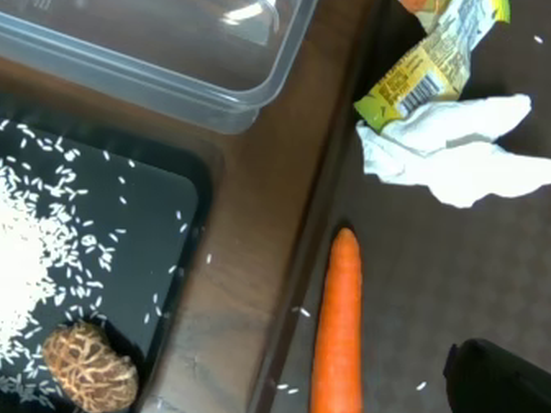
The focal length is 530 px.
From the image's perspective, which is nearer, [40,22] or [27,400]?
[27,400]

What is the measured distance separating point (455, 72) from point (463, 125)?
0.123ft

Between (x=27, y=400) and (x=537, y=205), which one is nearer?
(x=27, y=400)

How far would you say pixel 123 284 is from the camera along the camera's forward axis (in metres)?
0.34

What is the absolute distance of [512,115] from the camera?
34.3 centimetres

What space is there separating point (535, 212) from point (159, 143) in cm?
25.0

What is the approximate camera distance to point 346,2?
1.259 ft

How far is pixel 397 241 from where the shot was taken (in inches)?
14.15

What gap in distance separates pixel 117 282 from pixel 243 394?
10.5cm

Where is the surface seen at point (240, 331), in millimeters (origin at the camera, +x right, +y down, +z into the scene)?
(-23, 79, 342)

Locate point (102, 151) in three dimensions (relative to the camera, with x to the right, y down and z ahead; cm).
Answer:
(-11.7, -3.7, 34.7)

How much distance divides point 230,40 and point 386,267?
18.5 centimetres

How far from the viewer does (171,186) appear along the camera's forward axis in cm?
34.9

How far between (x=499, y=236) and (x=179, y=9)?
0.865 feet

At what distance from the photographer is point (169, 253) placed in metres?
0.34

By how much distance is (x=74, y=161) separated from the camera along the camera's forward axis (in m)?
0.34

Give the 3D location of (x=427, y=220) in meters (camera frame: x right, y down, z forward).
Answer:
(0.097, 0.009, 0.363)

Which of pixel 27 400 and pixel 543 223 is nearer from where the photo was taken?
pixel 27 400

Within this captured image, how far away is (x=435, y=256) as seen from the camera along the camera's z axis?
36.1 cm

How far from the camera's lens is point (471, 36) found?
361 millimetres

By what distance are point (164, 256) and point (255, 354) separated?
0.08 meters
